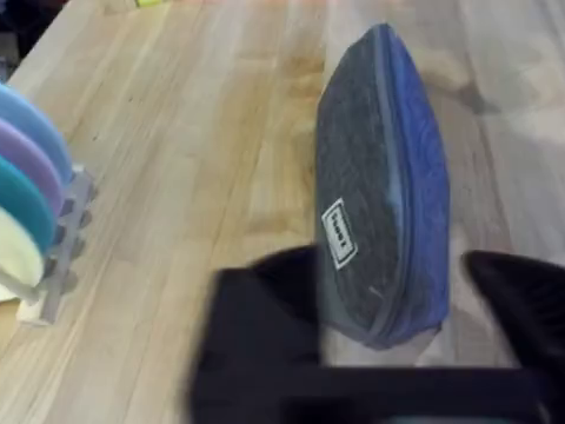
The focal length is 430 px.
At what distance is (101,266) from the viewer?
30.4 centimetres

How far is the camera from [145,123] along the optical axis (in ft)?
1.272

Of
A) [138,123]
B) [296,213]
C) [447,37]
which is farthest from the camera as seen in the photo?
[447,37]

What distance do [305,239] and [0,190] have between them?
0.183 m

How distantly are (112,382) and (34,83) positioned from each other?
32.7 cm

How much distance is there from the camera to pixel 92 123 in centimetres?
39.4

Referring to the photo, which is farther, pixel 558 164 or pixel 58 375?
pixel 558 164

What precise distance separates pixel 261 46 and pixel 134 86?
0.434ft

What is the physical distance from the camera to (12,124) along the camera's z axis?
25.7cm

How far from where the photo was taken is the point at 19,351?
10.76 inches

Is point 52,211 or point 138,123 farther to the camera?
point 138,123

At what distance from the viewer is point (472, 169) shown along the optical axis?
323 mm

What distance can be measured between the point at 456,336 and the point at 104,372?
21.1 centimetres

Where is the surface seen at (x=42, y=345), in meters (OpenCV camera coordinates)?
(-0.150, 0.084, 0.274)

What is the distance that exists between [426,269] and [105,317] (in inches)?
8.00

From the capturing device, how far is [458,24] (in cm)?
43.3

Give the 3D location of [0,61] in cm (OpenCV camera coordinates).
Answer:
(-117.1, -62.4, 183.9)

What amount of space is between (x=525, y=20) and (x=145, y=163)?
1.302 ft

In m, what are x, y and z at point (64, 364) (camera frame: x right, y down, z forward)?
(-0.133, 0.093, 0.265)

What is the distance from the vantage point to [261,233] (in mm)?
306

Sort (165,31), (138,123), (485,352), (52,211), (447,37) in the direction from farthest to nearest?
(165,31) → (447,37) → (138,123) → (52,211) → (485,352)

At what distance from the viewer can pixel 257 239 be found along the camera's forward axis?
303 millimetres

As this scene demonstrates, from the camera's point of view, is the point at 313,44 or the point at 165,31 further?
the point at 165,31
